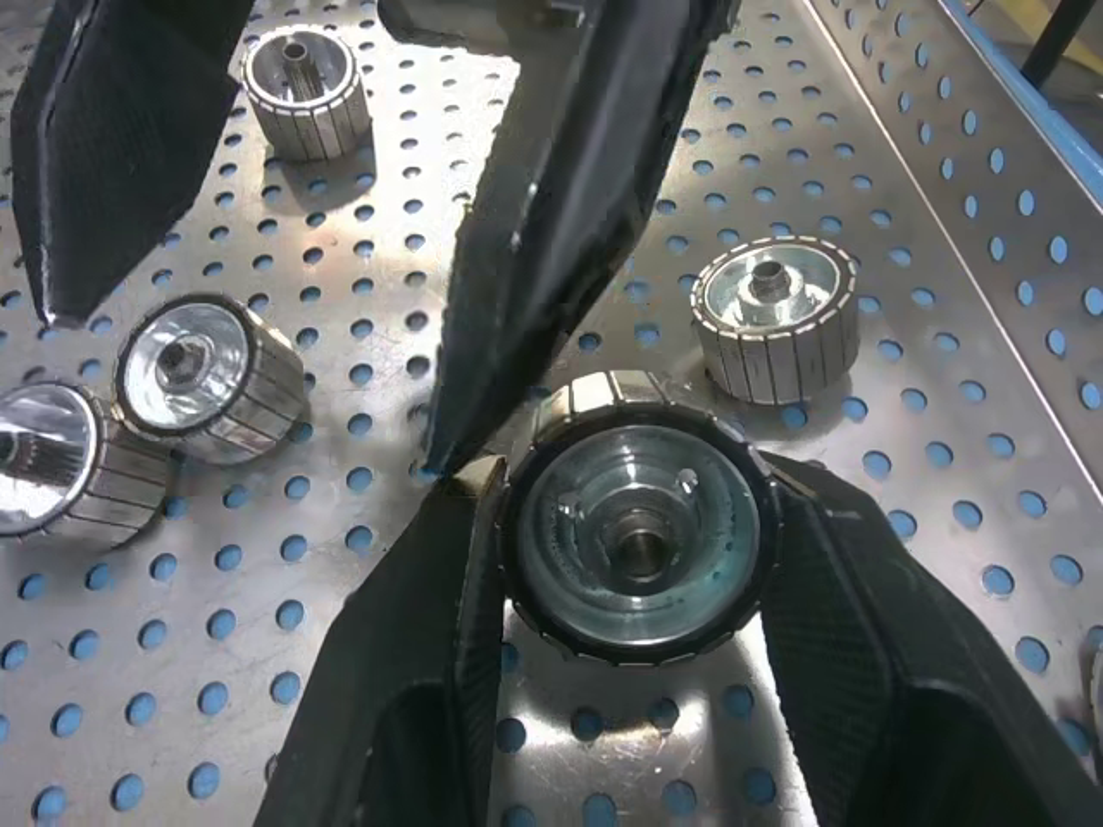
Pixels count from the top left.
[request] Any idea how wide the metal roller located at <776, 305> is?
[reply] around 3.3 cm
